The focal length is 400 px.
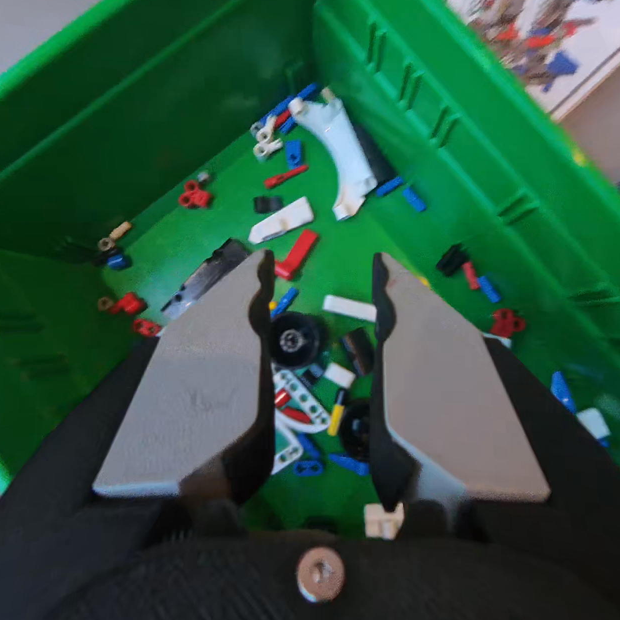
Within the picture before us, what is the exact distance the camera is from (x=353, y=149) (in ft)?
0.726

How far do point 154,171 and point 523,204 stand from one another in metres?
0.182

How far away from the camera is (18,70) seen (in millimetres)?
140

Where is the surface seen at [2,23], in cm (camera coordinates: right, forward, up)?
(-19.3, 25.4, 18.1)

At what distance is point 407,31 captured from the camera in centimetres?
14.9

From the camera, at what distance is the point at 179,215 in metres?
0.237

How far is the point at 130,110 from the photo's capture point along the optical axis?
0.176m

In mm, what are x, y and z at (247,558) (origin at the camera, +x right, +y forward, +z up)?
(-8, 53, -31)

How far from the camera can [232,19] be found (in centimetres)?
16.8

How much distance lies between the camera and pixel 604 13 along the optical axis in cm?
20.6

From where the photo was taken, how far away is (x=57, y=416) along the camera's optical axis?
0.162m

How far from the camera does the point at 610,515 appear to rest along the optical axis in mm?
59

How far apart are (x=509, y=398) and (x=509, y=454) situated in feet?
0.043

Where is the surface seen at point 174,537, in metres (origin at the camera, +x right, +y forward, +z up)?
(-0.021, 0.067, -0.036)
